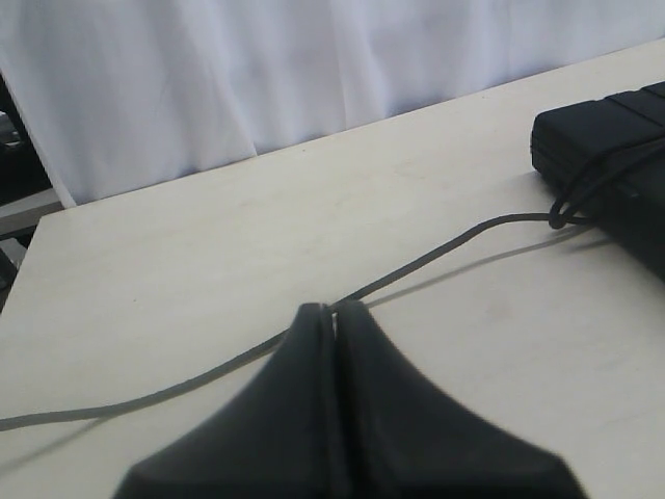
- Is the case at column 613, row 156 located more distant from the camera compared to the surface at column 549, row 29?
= Nope
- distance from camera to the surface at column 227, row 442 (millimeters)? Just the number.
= 63
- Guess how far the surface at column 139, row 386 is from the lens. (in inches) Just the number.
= 14.8
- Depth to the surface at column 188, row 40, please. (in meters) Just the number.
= 0.581
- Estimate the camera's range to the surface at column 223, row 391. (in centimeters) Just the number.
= 35.9
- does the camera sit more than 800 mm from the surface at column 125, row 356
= Nope
